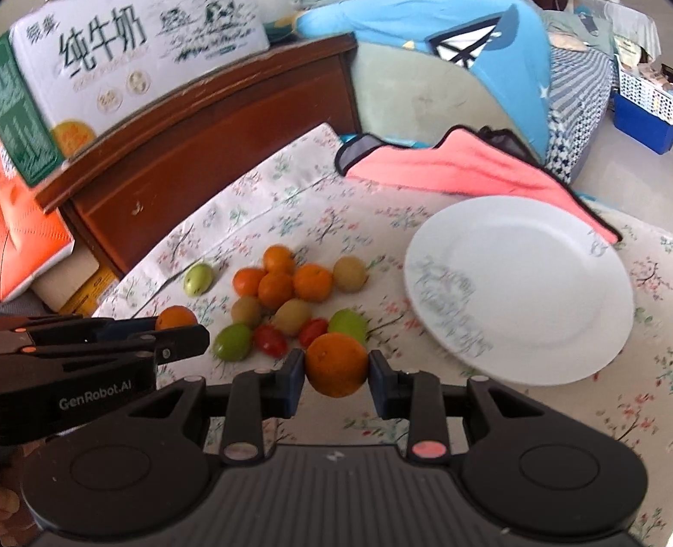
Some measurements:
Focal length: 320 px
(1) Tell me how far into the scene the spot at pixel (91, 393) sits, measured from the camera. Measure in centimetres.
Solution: Roughly 7.8 centimetres.
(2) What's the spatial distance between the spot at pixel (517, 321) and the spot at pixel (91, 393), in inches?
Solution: Roughly 9.9 inches.
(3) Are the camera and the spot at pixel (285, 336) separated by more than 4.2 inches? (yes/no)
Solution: Yes.
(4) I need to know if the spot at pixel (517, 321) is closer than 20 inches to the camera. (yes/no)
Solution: Yes.
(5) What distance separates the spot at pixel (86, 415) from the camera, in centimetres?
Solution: Roughly 7.4 centimetres.
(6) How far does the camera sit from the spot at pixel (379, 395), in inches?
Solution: Roughly 4.1 inches.
